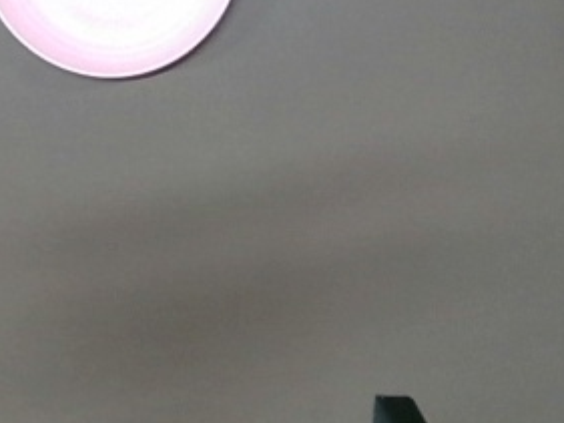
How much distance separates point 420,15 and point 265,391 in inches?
13.11

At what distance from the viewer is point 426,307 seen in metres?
0.67

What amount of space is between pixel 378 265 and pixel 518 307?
0.398ft

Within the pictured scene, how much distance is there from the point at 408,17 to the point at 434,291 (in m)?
0.22

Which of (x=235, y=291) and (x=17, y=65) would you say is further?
(x=235, y=291)

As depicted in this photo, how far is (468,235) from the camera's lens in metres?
0.65

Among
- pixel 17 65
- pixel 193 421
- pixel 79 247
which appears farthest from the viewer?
pixel 193 421

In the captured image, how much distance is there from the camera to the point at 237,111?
24.07 inches

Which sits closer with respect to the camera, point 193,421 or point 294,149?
point 294,149

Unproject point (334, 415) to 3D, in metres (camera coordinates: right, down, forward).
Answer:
(0.041, 0.169, 0.684)

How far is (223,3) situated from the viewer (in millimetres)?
572

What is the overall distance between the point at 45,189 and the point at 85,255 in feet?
0.21

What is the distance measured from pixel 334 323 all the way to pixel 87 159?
0.24 metres

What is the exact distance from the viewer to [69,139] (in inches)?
23.84

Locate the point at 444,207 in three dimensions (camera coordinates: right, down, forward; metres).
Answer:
(0.128, -0.005, 0.645)

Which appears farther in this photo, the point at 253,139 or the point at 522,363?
the point at 522,363

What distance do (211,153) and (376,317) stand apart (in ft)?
0.63

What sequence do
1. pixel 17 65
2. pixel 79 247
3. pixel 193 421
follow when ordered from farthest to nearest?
pixel 193 421 > pixel 79 247 > pixel 17 65

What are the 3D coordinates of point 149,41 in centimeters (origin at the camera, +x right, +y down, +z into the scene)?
(-10.2, -13.1, 58.3)

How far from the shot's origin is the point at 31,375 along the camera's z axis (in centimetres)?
65.4

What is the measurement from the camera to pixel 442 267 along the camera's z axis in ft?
2.16

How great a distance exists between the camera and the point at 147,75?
0.60m

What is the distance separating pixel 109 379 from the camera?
660 millimetres
